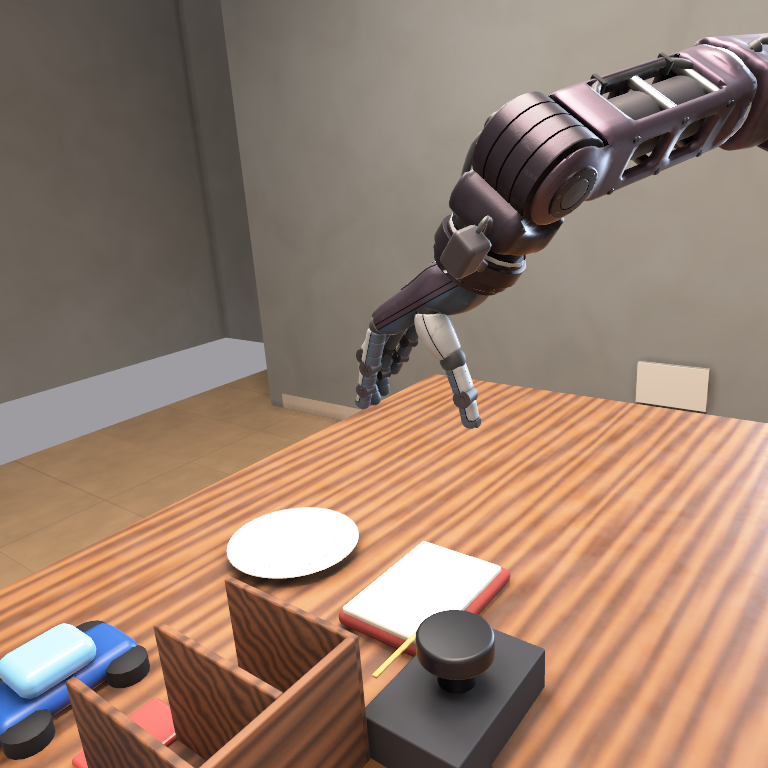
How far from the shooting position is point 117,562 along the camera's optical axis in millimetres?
908

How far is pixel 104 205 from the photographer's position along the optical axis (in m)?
4.673

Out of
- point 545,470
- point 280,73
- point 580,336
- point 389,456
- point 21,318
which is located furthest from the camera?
point 21,318

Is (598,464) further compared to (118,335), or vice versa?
(118,335)

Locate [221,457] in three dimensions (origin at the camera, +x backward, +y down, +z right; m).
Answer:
(-3.211, 0.357, -0.790)

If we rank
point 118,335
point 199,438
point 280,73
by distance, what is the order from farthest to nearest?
point 118,335, point 199,438, point 280,73

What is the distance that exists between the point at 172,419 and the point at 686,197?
2842mm

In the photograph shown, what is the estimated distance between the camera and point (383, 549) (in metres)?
0.894

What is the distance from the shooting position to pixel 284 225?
343.0 centimetres

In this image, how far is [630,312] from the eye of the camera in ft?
8.123

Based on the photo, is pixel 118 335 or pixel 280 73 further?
pixel 118 335

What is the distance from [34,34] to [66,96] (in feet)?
1.242

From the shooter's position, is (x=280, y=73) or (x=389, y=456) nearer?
(x=389, y=456)

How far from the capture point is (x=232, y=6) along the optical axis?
10.579 ft

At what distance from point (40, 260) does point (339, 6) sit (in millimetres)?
2700

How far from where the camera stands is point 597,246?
2.481 metres

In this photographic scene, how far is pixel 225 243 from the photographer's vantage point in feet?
17.556

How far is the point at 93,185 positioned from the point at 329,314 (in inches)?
91.81

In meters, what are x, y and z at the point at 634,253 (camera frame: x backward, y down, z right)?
(-2.407, -0.475, 0.913)

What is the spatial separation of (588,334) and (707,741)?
2.156 m

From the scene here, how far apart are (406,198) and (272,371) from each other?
1.379 meters

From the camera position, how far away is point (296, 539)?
3.034 feet

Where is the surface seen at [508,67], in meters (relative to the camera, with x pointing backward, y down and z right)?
(-2.493, -1.194, 0.470)
